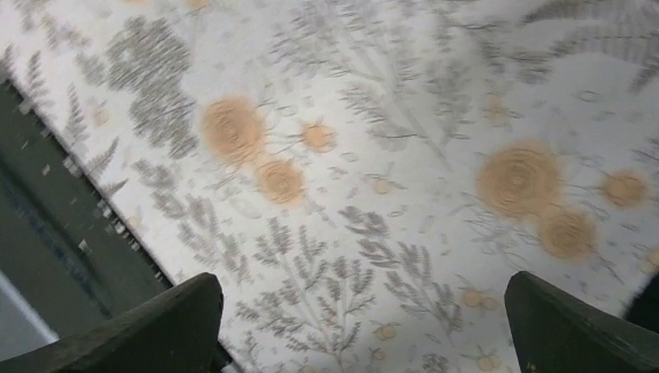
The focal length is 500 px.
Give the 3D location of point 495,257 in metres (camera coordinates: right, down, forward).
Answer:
(0.099, 0.042, 0.290)

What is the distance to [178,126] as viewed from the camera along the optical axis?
0.324 m

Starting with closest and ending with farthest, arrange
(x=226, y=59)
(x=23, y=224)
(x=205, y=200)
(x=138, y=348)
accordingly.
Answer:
(x=138, y=348)
(x=226, y=59)
(x=205, y=200)
(x=23, y=224)

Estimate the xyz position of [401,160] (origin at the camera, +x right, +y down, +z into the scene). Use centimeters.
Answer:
(4.2, -1.5, 29.0)

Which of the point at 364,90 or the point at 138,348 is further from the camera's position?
the point at 364,90

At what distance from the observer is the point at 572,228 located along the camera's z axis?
0.273m

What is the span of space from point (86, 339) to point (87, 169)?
28.5cm

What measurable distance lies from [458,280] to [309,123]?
0.131 meters

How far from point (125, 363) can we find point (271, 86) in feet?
0.744

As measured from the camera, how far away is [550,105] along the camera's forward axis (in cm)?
26.0

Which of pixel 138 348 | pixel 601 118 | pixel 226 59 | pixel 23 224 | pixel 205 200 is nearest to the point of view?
pixel 138 348

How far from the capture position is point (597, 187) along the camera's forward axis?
26.3 centimetres

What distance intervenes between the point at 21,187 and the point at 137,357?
0.331m

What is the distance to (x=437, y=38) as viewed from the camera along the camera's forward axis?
0.876 ft

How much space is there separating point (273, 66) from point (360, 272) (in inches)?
5.34

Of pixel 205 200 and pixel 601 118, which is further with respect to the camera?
pixel 205 200

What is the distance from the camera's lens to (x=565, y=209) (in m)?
0.271

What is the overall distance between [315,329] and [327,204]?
91mm

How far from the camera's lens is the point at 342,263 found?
319mm

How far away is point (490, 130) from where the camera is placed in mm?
271

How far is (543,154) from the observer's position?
10.51 inches

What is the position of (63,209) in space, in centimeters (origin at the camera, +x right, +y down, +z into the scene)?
(-18.7, 1.6, 36.6)
